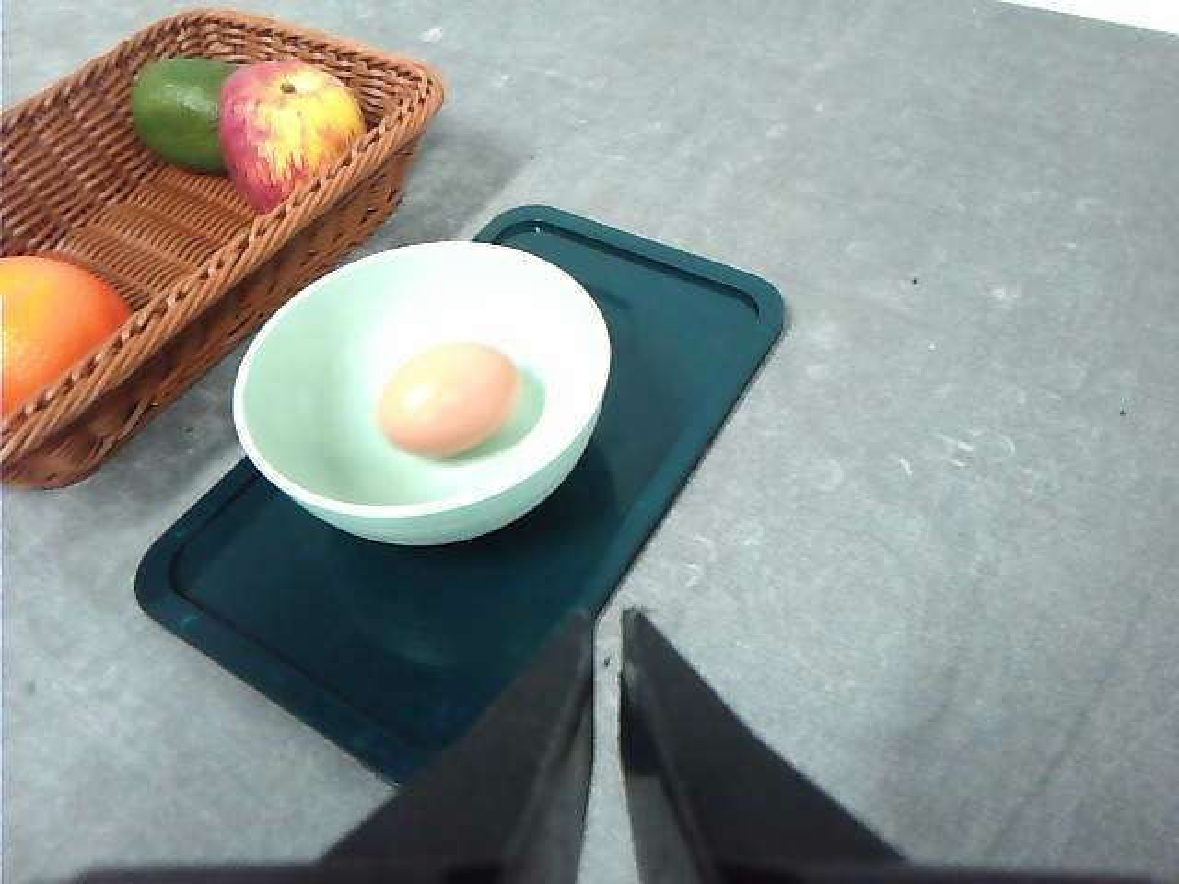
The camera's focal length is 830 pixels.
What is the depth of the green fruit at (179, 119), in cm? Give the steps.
Actual size ≈ 5.3 cm
Endpoints: (175, 161), (187, 59)
Size in the image = √((187 - 175)² + (161 - 59)²) = 103 px
Distance = focal length · actual size / size in the image = 830 · 5.3 / 103 = 42.7 cm
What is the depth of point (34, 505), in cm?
34.6
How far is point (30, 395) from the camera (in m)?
0.318
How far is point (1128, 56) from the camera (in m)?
0.512
